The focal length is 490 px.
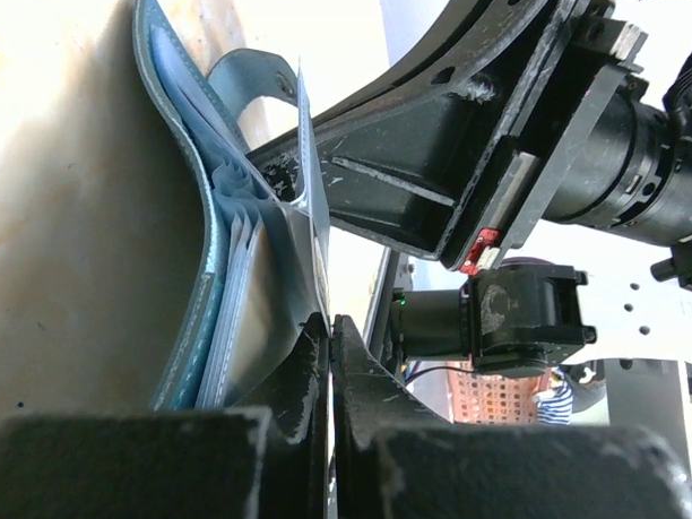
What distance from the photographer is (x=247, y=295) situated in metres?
0.116

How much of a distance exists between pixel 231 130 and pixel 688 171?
0.595 feet

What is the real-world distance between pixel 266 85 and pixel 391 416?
0.155 m

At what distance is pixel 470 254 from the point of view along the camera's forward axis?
185 millimetres

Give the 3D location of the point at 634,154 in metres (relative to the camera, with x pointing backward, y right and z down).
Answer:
(-0.186, 0.109, -0.040)

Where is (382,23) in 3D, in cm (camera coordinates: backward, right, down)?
(-51.8, 3.9, -25.2)

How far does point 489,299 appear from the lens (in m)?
0.388

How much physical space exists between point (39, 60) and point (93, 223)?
0.039 metres

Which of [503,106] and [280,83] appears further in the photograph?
[280,83]

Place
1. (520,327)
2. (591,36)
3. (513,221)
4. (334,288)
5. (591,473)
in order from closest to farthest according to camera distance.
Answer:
(591,473)
(591,36)
(513,221)
(334,288)
(520,327)

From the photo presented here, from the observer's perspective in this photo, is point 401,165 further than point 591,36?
Yes

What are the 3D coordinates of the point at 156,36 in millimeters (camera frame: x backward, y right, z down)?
(-134, -53, -62)

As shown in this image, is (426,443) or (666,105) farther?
(666,105)

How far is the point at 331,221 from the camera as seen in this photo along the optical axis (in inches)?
7.08

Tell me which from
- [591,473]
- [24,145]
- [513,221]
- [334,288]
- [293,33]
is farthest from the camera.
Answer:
[334,288]

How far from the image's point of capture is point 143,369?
138mm

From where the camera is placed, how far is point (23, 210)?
0.103 meters

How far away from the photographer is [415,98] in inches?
6.37

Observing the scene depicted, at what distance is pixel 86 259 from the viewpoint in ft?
0.392

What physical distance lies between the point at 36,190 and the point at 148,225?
3.9cm

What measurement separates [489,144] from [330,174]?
56mm

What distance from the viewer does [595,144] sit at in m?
0.180

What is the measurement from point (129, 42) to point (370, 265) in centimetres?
29.6
